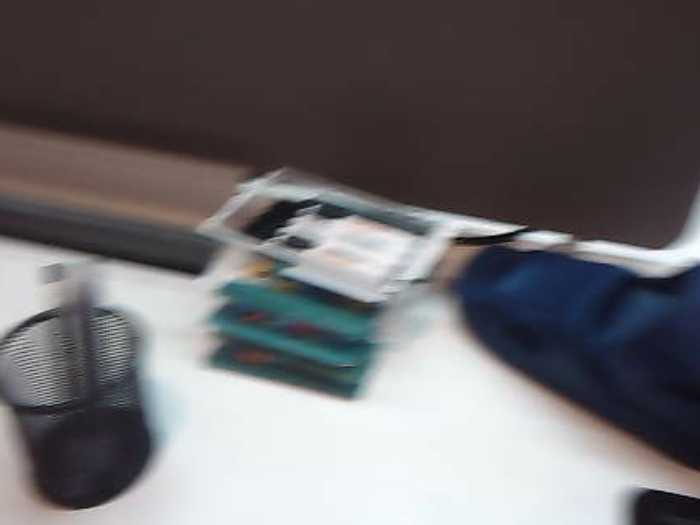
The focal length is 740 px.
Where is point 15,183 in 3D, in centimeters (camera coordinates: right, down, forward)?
(-33.6, -7.9, 79.4)

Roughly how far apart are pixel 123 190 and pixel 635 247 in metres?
0.50

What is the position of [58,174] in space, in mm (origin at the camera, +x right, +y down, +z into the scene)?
(-288, -88, 774)

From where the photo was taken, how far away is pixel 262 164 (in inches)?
29.04

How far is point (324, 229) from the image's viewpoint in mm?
607

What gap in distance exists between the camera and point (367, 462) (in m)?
0.52

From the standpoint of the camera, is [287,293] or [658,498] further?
[287,293]

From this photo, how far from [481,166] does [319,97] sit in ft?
0.52

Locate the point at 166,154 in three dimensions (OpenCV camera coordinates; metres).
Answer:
(-0.176, -0.104, 0.739)

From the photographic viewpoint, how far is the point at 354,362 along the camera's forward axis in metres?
0.56

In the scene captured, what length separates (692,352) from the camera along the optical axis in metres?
0.47

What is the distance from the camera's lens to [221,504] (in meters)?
0.50

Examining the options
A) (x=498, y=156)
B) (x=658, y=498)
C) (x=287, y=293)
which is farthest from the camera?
(x=498, y=156)

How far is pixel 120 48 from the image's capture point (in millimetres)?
703

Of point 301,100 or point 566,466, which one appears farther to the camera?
point 301,100

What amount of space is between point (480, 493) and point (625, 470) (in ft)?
0.35

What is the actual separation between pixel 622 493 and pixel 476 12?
14.76 inches

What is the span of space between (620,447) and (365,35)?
383mm

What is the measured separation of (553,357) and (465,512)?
0.445 ft

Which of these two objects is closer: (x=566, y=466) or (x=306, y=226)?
(x=566, y=466)

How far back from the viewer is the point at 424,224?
0.59m

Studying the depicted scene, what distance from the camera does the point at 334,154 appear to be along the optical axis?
705 millimetres

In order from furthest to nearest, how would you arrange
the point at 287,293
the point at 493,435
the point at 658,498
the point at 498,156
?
the point at 498,156 > the point at 287,293 > the point at 493,435 > the point at 658,498
